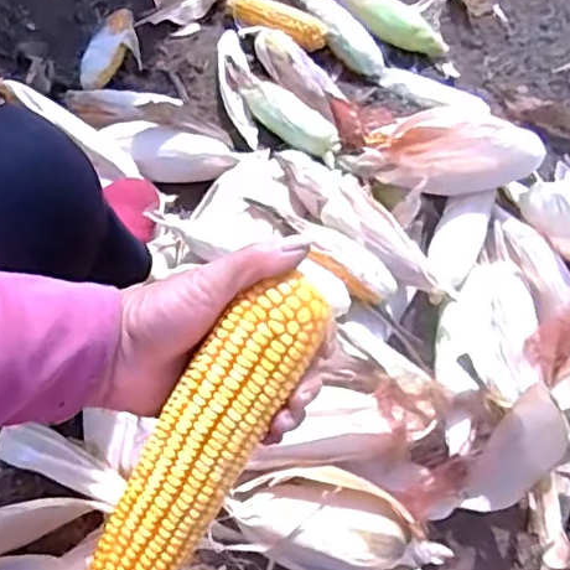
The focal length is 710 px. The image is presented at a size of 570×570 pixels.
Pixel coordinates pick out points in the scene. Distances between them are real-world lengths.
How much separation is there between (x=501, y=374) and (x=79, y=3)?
0.84 metres

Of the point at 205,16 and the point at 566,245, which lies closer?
the point at 566,245

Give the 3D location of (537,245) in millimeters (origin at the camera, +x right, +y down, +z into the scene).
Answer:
(311, -49, 939)

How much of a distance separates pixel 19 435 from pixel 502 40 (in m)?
0.92

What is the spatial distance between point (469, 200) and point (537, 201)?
0.275 ft

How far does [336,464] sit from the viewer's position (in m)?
0.74

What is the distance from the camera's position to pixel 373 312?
842mm

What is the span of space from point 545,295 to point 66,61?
77.1cm

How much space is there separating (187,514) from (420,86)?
2.841 ft

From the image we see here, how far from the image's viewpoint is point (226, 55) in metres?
1.04

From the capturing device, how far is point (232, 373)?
0.34m

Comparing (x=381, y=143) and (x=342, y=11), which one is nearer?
(x=381, y=143)

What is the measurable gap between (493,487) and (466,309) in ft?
0.67

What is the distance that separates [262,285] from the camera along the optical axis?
1.165 ft

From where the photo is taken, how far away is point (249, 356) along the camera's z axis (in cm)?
34.6

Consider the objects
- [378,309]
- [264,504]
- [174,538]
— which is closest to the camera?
[174,538]

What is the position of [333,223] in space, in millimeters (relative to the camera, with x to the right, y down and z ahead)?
(54, -71, 839)

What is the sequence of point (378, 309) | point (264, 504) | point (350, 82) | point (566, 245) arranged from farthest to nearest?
1. point (350, 82)
2. point (566, 245)
3. point (378, 309)
4. point (264, 504)

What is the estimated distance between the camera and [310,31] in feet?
3.48

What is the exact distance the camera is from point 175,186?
90.7 cm

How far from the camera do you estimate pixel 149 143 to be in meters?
0.89

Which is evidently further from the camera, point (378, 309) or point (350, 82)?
point (350, 82)

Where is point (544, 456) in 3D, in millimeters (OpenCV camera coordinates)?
(270, 182, 793)
